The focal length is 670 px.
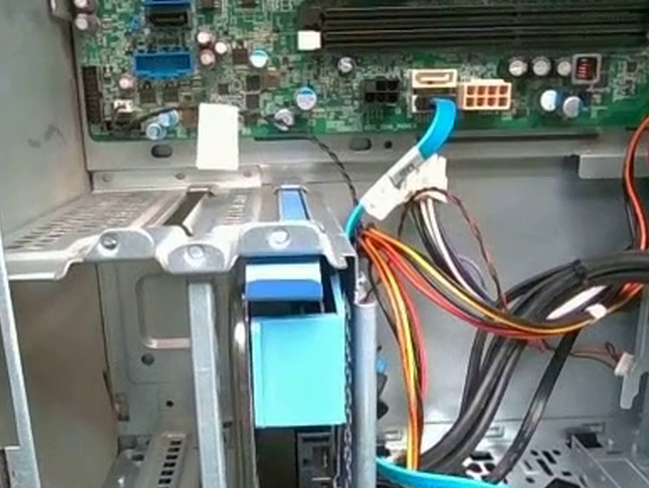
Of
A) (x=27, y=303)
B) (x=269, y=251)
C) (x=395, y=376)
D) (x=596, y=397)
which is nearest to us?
(x=269, y=251)

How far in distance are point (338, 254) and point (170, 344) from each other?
181mm

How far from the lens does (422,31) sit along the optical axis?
0.890 feet

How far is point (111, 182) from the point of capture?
0.946 ft

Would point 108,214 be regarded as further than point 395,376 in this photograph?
No

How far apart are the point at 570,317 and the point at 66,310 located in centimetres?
19.4

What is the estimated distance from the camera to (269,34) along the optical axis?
27.2 centimetres

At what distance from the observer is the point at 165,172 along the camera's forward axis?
289 millimetres

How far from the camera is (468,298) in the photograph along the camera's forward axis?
25.1 cm

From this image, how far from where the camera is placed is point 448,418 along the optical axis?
1.053 ft

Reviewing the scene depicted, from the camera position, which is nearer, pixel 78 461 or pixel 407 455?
pixel 78 461

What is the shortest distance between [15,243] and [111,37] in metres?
0.127

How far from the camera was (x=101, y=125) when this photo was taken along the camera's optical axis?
0.890 feet

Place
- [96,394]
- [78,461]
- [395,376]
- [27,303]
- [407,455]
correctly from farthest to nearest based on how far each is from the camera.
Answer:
1. [395,376]
2. [96,394]
3. [407,455]
4. [78,461]
5. [27,303]

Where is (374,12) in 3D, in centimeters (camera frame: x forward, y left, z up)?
(26.9, -1.9, 8.9)

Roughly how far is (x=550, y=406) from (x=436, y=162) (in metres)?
0.139

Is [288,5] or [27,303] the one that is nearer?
[27,303]

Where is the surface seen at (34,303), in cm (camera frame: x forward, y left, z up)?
(21.4, 9.6, -2.0)

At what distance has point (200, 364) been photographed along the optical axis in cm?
15.3

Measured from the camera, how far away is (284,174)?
29.3 cm

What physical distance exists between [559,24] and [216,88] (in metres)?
0.138

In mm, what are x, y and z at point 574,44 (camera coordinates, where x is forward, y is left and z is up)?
(279, -99, 79)

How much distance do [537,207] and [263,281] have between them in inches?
7.92
